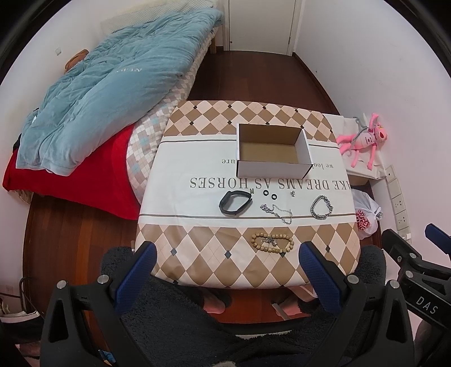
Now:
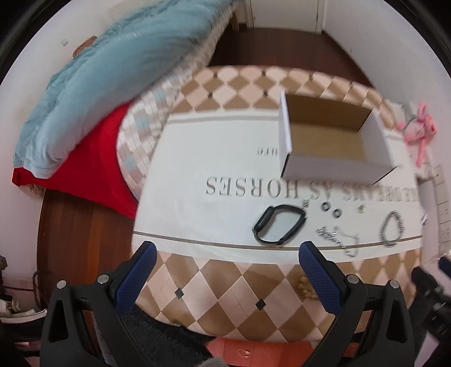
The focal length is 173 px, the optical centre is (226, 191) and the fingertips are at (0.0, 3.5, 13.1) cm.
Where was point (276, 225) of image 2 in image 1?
[233, 204]
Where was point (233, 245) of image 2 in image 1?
[207, 216]
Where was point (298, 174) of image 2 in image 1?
[247, 174]
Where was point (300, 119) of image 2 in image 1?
[249, 140]
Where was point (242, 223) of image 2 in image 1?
[213, 203]
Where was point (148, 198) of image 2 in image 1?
[150, 192]
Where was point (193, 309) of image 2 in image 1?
[183, 262]
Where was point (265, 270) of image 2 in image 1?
[229, 231]
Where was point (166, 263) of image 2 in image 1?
[164, 232]
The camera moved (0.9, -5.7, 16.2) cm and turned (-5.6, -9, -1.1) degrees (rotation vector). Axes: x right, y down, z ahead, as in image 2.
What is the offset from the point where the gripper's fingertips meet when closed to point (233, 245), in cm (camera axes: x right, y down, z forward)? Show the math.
Same point in image 1: (207, 216)
Lens distortion: small
Without the rotation = (207, 216) rotated by (5.6, 9, 1.1) degrees = (234, 199)
Disparity in y = 199 - 245 = -46 px
Pixels from centre = 199 - 191 = 8 px
Depth = (focal length × move down - pixels from centre × move ahead) / disparity = (173 × (-5.7) - 8 × 16.2) / (-46) = (-986.1 - 129.6) / (-46) = -1115.7 / (-46) = 24.3 cm
Right of the camera = (x - centre x) × depth / focal length = (233 - 226) × 24.3 / 173 = 1.0 cm
Down from the camera = (y - centre y) × depth / focal length = (245 - 191) × 24.3 / 173 = 7.6 cm
From the fingertips = (right, down, depth) - fingertips = (1.0, 7.6, 24.3) - (0.0, 3.5, 13.1) = (1.0, 4.1, 11.2) cm
Would closing now pinch that exact spot? no
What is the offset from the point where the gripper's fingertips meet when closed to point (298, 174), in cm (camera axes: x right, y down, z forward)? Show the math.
Same point in image 1: (247, 174)
Lens distortion: too large to triangulate
Depth by eye ≈ 24.4 cm
Right of the camera ≈ 10.9 cm
Down from the camera ≈ -2.6 cm
From the fingertips = (right, down, depth) - fingertips = (10.9, -2.6, 24.4) - (0.0, 3.5, 13.1) = (10.9, -6.1, 11.3) cm
Would closing now pinch that exact spot? no
